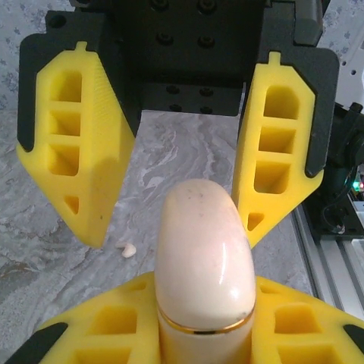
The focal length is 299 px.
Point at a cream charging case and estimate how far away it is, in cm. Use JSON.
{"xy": [203, 258], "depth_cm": 6.2}
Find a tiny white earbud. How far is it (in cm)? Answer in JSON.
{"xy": [127, 249], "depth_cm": 36.6}
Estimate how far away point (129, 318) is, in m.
0.07
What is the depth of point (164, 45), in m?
0.12
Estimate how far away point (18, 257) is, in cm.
36.9
